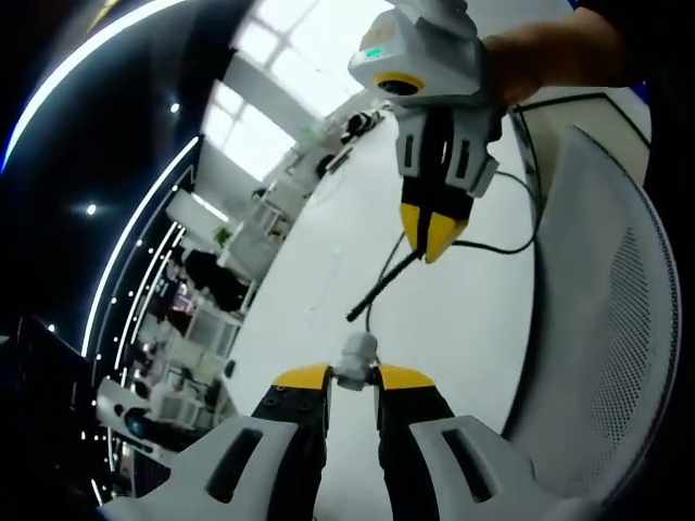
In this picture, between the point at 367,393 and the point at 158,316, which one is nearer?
the point at 367,393

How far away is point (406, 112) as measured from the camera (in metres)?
0.14

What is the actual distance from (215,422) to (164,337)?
13.484ft

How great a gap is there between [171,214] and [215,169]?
1448 millimetres

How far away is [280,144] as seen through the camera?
2.96m

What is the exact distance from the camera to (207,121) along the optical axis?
2.72 meters

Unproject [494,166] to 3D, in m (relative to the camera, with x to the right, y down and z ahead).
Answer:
(0.093, -0.062, 0.119)

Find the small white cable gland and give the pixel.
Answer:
[357, 357]

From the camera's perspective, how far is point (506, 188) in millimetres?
417

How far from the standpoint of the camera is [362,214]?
2.625 ft

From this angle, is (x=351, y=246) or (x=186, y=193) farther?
(x=186, y=193)

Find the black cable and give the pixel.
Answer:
(380, 286)

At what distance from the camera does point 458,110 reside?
11.3 centimetres

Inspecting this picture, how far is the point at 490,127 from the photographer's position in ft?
0.34

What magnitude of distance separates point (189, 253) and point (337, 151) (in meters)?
1.94

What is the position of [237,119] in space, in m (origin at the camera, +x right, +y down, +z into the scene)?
(-1.707, -2.124, 2.644)

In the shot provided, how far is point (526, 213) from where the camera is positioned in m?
0.35

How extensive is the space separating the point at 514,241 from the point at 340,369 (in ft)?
1.33

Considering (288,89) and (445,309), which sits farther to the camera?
(288,89)
